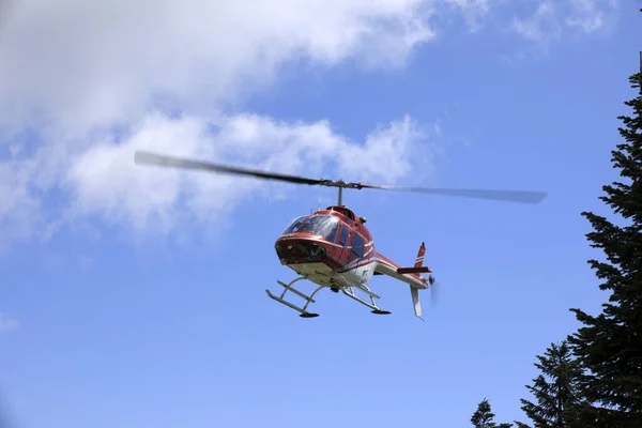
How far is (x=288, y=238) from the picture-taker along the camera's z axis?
2794 cm

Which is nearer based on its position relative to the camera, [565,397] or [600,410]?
[600,410]

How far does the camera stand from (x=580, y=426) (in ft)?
52.7

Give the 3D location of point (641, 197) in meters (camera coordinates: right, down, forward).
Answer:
(7.18, -0.37, 17.17)

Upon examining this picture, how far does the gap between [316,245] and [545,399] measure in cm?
1345

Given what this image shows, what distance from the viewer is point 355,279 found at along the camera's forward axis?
3053 cm

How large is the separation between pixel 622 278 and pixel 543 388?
18.1 metres

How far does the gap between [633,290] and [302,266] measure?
557 inches

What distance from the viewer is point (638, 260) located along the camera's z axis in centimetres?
1692

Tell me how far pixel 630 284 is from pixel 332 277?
14.5m

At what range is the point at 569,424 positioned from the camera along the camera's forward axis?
16.9m

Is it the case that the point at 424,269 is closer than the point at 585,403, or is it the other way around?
the point at 585,403

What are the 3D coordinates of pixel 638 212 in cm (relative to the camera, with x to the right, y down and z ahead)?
(711, -4, 1719)

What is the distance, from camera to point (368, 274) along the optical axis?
105 feet

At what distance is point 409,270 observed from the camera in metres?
34.6

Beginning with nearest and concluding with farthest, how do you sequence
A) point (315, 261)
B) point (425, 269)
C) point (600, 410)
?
point (600, 410), point (315, 261), point (425, 269)

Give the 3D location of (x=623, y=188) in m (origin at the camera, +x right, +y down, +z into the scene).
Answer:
(7.05, -0.59, 17.89)

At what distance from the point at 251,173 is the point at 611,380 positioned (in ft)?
56.1

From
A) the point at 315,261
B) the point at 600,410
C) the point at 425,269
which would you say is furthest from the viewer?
the point at 425,269

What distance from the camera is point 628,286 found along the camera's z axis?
53.6 feet

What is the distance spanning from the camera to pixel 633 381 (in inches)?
615

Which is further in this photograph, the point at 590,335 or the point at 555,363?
the point at 555,363

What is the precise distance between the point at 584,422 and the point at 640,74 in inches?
335
